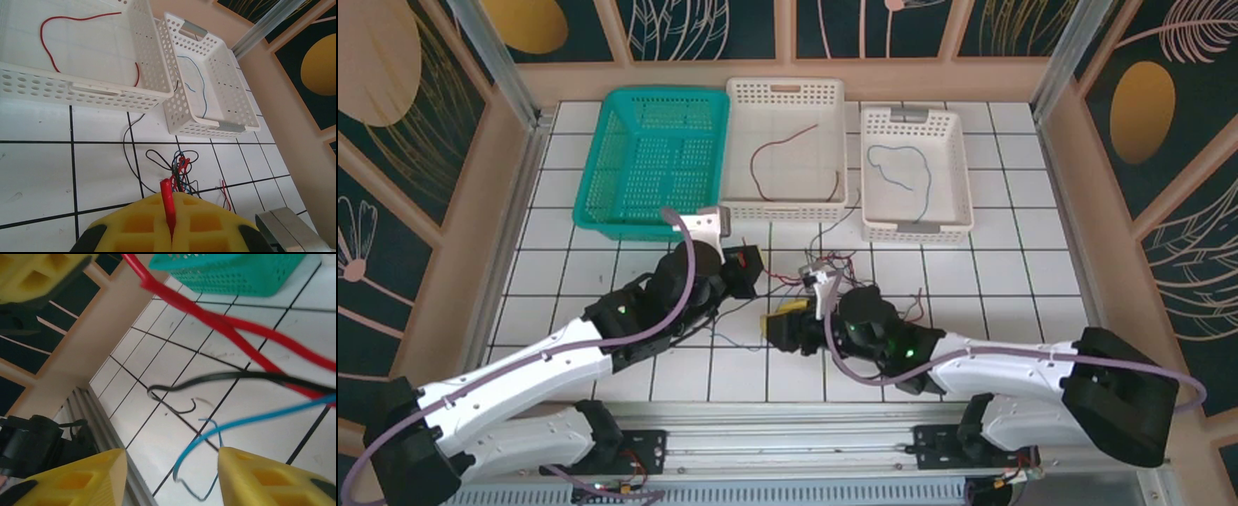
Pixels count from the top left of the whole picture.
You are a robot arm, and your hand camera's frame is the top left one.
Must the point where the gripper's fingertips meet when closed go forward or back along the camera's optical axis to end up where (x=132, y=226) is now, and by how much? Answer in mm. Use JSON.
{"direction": "back", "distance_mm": 21}

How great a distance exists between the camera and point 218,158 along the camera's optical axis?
0.466 m

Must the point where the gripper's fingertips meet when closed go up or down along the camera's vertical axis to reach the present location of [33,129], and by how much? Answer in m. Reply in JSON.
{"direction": "up", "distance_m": 0.031}

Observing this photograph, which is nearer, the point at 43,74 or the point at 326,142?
the point at 43,74

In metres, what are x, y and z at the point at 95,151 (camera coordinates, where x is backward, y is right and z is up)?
(-0.319, -0.109, -0.036)

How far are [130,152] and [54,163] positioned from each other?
116 millimetres

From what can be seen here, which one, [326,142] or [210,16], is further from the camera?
[210,16]

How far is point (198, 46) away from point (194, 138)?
0.282 m

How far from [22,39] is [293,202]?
0.704 meters

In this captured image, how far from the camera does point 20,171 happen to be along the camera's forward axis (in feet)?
0.832

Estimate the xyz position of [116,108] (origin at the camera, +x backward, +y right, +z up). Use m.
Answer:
(-0.365, -0.089, 0.033)

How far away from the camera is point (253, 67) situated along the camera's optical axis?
0.789 m

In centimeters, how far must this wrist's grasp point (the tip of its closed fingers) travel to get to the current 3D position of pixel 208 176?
34.9

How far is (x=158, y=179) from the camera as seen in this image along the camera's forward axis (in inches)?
14.07

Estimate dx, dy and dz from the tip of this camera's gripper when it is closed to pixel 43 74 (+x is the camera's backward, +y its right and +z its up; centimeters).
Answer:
(-15.1, -14.9, 9.7)

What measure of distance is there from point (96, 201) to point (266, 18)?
788mm

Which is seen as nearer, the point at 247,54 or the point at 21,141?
the point at 21,141

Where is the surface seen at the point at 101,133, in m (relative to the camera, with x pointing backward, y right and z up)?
(-0.338, -0.106, -0.010)

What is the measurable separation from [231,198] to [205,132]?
14.7 cm

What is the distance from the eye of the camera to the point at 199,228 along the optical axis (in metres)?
0.075

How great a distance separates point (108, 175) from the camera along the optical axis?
0.312 meters

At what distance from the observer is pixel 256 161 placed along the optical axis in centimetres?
54.4

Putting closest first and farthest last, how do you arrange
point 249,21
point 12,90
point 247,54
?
point 12,90 → point 249,21 → point 247,54

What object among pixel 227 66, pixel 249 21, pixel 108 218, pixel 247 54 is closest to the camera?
pixel 108 218

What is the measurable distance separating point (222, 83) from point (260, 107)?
0.269 meters

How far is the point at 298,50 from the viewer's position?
0.667m

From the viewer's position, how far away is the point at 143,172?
1.139 ft
